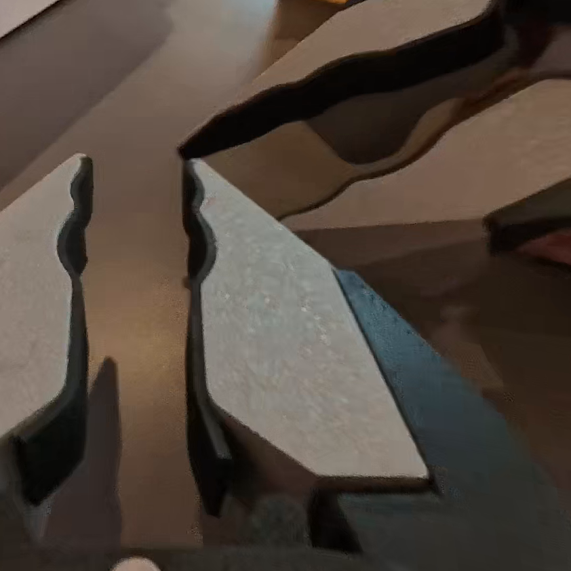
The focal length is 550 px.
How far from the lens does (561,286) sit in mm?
236

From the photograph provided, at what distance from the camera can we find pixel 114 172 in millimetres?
226

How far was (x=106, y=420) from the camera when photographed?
0.175m

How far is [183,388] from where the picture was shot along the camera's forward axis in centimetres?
18.6

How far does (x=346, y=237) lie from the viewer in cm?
13.7

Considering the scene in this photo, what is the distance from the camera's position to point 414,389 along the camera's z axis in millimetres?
83

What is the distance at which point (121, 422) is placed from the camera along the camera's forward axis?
0.578ft
